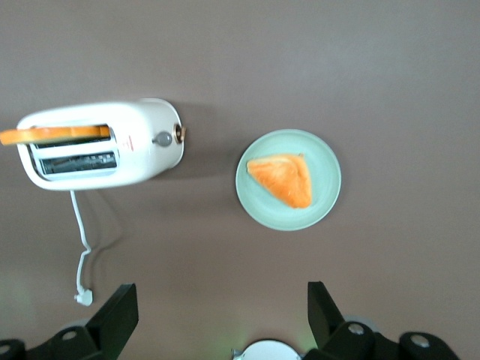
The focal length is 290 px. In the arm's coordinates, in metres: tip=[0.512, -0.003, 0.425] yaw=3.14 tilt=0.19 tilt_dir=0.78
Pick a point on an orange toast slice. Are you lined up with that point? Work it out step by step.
Orange toast slice: pixel (282, 172)
Going straight down, the gripper lands at: (267, 152)
Offset right in the picture ≈ 0.029 m
Offset up in the picture ≈ -0.033 m
Picture right, in the arm's axes = (cos(yaw), sin(yaw)) = (cos(3.14), sin(3.14)) = (-1.000, 0.002)
Picture up, in the arm's axes = (-sin(yaw), cos(yaw)) = (-0.002, -1.000)
Move = offset right × picture right + offset up × picture up = 0.029 × (-1.000, 0.002) + (-0.033) × (-0.002, -1.000) = (-0.029, 0.033) m
New position = tip + move = (0.512, -0.003) + (-0.029, 0.033) = (0.483, 0.030) m
Length of the move = √((-0.029)² + 0.033²) = 0.044 m
Lined up (within 0.02 m)? 0.044 ≥ 0.02, so no
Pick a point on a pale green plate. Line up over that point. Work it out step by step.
Pale green plate: pixel (262, 206)
Going straight down, the gripper lands at: (267, 152)
Offset right in the picture ≈ -0.010 m
Offset up in the picture ≈ -0.112 m
Picture right, in the arm's axes = (cos(yaw), sin(yaw)) = (cos(3.14), sin(3.14)) = (-1.000, 0.002)
Picture up, in the arm's axes = (-sin(yaw), cos(yaw)) = (-0.002, -1.000)
Move = offset right × picture right + offset up × picture up = -0.010 × (-1.000, 0.002) + (-0.112) × (-0.002, -1.000) = (0.010, 0.112) m
New position = tip + move = (0.512, -0.003) + (0.010, 0.112) = (0.522, 0.109) m
Length of the move = √(0.010² + 0.112²) = 0.112 m
Lined up before moving (within 0.02 m)? 0.112 ≥ 0.02, so no
